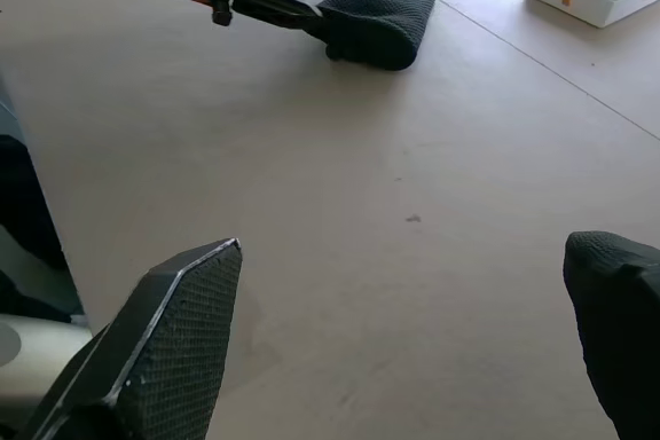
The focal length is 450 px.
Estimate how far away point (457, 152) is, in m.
0.313
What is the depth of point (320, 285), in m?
0.245
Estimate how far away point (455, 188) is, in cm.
29.1
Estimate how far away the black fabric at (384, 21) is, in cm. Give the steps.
Physical size ≈ 9.1 cm
Endpoints: (323, 1), (423, 35)
Size in the image = √((423 - 323)² + (35 - 1)²) = 106 px
Distance = focal length × physical size / size in the image = 450 × 9.1 / 106 = 38.6 cm
